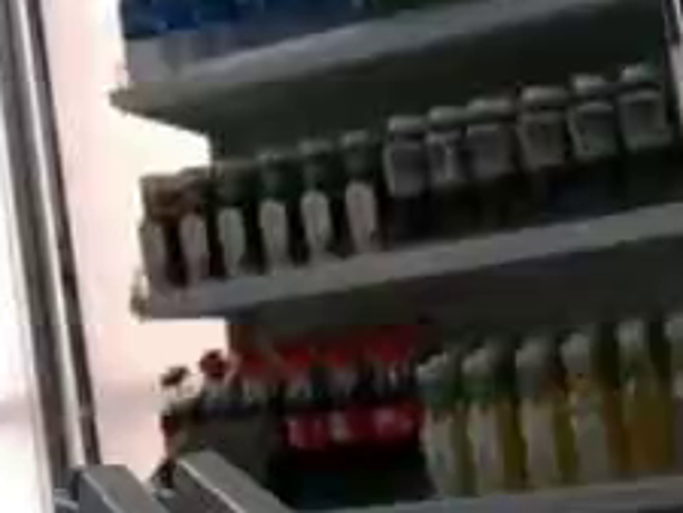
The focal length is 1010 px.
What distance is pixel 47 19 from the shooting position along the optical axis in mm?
2462

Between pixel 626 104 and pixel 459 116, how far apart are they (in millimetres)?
247

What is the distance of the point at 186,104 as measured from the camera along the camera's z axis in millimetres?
1717

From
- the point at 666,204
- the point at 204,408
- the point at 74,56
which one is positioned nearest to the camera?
the point at 666,204

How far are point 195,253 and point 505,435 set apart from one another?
1.872 ft

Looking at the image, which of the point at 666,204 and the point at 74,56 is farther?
the point at 74,56

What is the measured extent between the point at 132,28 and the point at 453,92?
554 mm

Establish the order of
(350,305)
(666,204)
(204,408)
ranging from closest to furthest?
(666,204) → (204,408) → (350,305)

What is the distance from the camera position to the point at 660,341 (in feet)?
4.41

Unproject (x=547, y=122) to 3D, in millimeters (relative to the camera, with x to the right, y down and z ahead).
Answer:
(299, -192, 1420)

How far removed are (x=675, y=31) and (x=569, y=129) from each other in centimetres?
25.3

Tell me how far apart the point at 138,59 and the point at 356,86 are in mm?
372

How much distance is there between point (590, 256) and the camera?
5.517 feet

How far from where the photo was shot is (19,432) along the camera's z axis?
99.81 inches

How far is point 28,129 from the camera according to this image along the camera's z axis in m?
2.48

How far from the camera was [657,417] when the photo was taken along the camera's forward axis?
132.5 centimetres

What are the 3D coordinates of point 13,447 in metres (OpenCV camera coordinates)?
(-0.781, 0.458, 2.544)

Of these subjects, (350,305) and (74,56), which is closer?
(350,305)

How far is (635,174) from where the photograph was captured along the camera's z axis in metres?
1.40

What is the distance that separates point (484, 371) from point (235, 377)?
416 millimetres

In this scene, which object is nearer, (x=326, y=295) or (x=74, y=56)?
(x=326, y=295)

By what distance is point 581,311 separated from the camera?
1705 mm

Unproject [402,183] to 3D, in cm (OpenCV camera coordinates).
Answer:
(9.4, -10.9, 150.0)
